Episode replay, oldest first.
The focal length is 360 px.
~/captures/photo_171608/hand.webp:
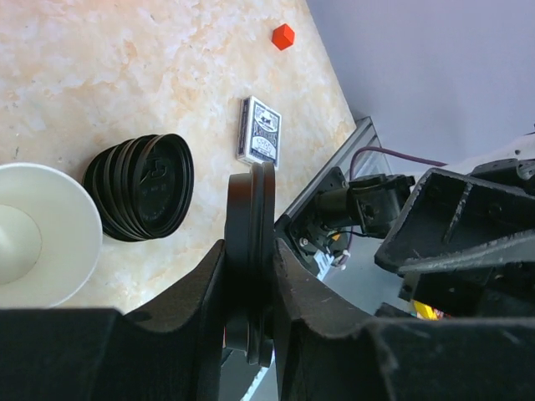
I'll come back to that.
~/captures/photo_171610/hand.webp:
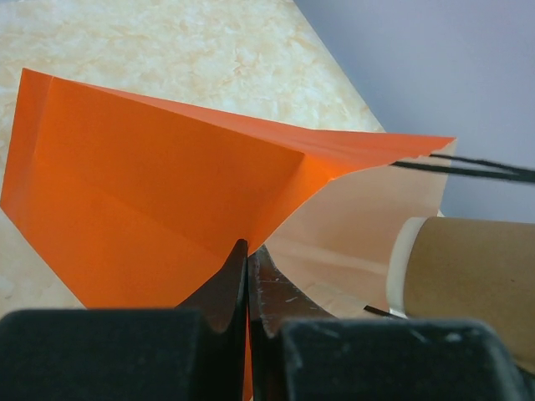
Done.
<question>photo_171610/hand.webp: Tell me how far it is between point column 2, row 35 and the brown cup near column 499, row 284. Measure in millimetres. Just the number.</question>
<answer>519</answer>
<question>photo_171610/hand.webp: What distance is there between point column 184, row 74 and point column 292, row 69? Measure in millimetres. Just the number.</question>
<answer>214</answer>
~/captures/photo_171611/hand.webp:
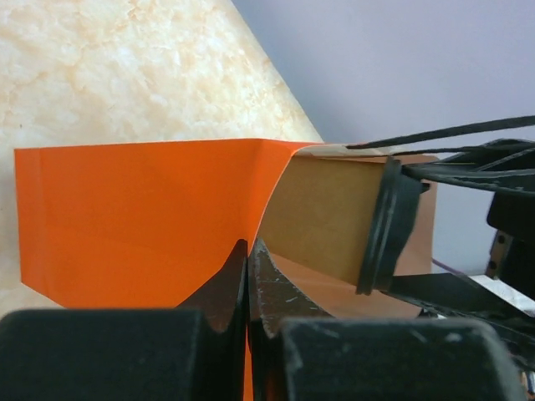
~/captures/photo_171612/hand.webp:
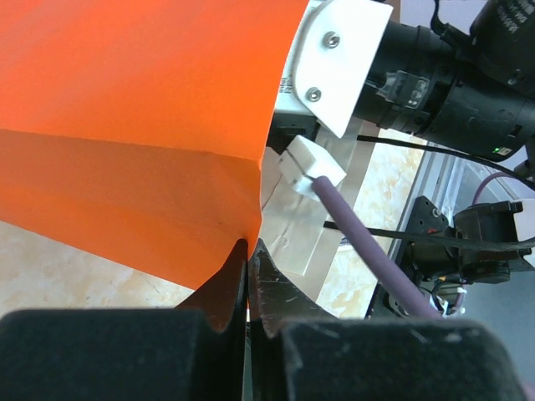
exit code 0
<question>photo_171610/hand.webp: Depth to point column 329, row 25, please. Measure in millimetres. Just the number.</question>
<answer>752</answer>
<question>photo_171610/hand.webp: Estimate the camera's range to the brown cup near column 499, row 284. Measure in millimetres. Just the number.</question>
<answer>189</answer>
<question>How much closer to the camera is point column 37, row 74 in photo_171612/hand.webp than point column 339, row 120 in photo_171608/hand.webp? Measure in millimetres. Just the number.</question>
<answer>573</answer>
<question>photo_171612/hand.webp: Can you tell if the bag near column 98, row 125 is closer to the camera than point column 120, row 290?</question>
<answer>Yes.</answer>
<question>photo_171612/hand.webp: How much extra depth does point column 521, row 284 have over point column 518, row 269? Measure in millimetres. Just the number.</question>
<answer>250</answer>
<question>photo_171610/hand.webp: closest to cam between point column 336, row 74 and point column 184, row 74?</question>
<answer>point column 184, row 74</answer>
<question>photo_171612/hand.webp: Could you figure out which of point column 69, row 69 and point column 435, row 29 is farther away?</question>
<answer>point column 435, row 29</answer>
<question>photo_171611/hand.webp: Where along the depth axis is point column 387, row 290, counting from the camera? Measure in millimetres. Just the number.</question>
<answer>232</answer>
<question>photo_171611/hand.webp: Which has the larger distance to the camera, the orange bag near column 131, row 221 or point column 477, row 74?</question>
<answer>point column 477, row 74</answer>
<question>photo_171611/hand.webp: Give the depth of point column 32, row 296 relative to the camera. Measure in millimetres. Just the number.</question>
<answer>318</answer>
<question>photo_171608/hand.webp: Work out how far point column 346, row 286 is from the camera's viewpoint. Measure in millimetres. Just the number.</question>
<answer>637</answer>
